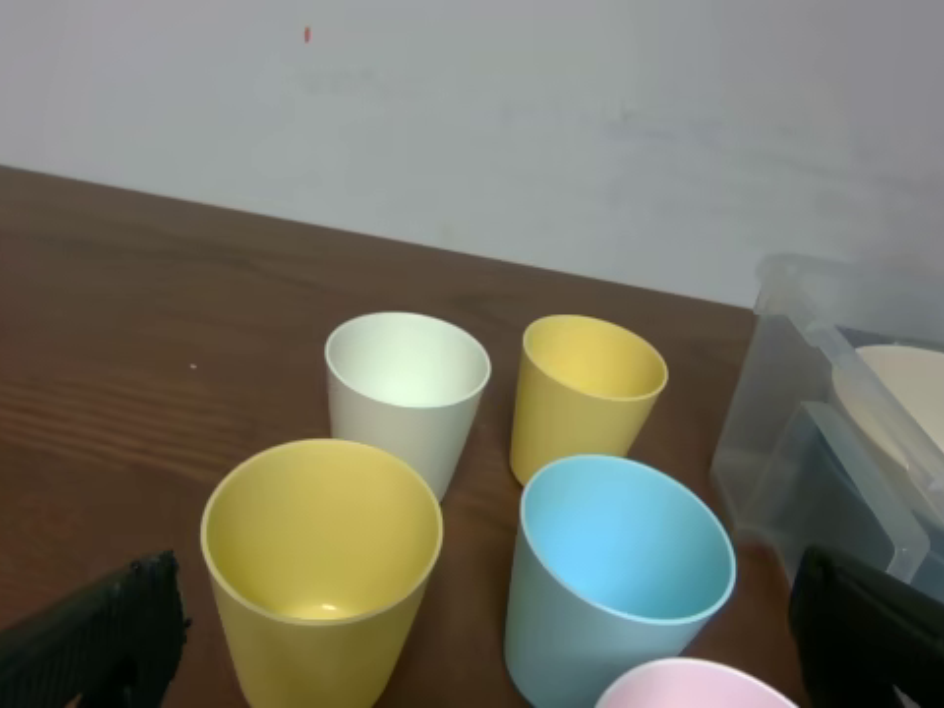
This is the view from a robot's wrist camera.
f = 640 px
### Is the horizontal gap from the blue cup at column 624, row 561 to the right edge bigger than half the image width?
no

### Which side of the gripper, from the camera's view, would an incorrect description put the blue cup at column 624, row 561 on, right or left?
left

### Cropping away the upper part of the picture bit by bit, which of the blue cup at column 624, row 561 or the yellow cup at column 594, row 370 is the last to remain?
the blue cup

